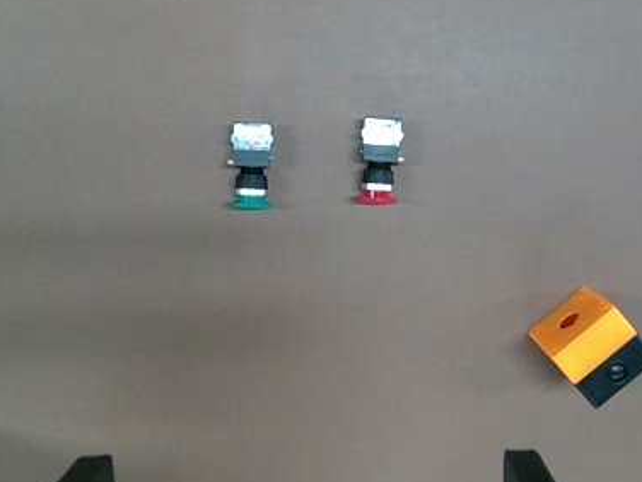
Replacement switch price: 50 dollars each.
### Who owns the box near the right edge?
The photo doesn't show who owns the box, so I can't tell.

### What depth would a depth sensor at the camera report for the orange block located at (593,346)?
The depth is 56 centimetres.

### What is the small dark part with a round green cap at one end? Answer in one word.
Button

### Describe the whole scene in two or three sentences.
Two push-button switches, one with a green cap and one with a red cap, lie side by side on a plain grey-brown surface. An orange and black box with a hole in its top sits near the right edge. The dark tips of a gripper show at the bottom of the photo.

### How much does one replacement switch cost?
One replacement switch costs 50 dollars.

